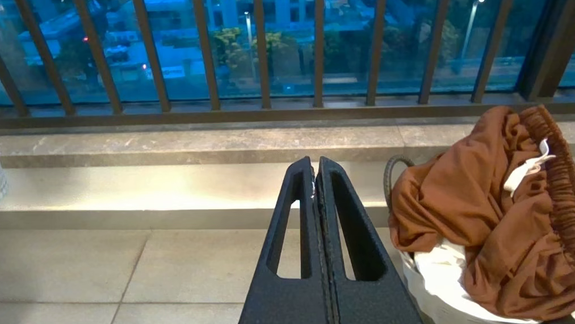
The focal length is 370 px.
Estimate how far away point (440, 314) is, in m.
0.507
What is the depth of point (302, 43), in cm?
85.0
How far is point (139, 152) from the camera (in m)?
0.894
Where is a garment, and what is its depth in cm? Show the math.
Pixel: (485, 220)
Edges: (450, 147), (564, 316)
Size in the image = sqrt((564 - 450)**2 + (316 - 147)**2) = 204 px
Physical size ~ 26.4 cm
Depth = focal length * physical size / size in the image = 370 * 26.4 / 204 = 47.9 cm
